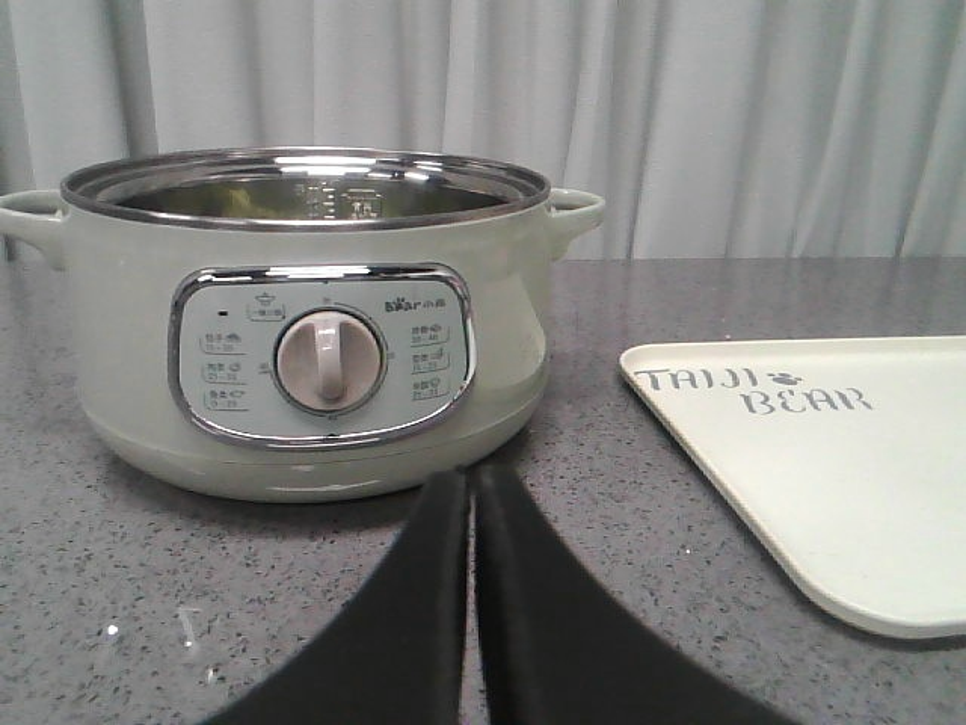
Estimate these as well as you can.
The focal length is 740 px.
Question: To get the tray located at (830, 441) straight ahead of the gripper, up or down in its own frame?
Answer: down

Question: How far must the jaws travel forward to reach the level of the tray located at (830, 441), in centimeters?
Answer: 25.0

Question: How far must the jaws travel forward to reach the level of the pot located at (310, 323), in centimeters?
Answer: 15.8

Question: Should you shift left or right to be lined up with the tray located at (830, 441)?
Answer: right

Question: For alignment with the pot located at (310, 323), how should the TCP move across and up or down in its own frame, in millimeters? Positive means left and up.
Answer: [+55, -27]

